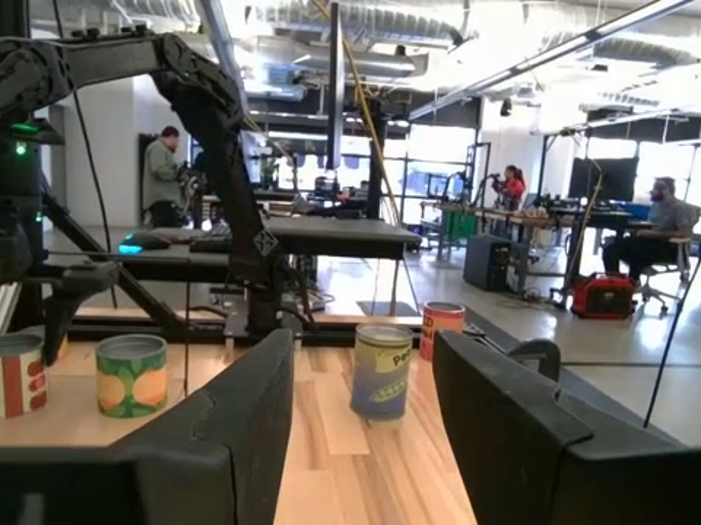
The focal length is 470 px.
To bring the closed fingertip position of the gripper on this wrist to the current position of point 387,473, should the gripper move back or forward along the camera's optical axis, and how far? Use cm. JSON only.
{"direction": "forward", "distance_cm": 33.7}

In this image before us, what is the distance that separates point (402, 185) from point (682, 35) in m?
2.99

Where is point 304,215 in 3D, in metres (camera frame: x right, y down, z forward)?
(-0.150, -0.151, 1.520)

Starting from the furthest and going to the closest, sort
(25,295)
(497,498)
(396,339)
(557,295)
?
1. (557,295)
2. (25,295)
3. (396,339)
4. (497,498)

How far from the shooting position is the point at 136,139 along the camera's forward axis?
5269mm

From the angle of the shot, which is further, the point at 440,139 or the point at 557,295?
the point at 440,139

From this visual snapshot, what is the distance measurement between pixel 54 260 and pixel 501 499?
464 millimetres

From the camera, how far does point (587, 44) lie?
4.38 m

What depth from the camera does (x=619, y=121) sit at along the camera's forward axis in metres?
5.37

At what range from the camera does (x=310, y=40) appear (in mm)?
5209

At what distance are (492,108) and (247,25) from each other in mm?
2848

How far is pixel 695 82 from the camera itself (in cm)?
533.4

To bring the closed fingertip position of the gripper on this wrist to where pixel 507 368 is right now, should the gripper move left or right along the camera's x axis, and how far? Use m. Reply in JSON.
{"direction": "right", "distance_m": 0.023}

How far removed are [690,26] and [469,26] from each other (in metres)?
2.04

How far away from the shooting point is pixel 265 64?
5.25 m

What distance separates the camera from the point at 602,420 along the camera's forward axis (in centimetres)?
6.7

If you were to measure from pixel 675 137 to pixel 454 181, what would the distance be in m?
2.45

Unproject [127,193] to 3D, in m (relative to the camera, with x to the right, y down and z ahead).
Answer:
(-2.596, -0.806, 5.385)

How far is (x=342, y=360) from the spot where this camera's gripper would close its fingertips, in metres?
0.62

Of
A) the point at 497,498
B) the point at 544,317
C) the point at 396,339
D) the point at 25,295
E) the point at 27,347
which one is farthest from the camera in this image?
the point at 544,317

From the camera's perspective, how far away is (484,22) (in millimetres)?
4758

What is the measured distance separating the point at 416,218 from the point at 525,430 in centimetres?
578.1

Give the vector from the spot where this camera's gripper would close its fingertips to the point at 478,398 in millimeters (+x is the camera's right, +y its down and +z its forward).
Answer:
(19, 6, -21)

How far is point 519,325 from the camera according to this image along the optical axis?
3.97m

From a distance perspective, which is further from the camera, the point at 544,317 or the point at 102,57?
the point at 544,317

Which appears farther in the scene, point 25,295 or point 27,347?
point 25,295

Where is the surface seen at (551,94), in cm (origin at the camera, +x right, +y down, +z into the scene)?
(224.4, -189.2, 545.4)
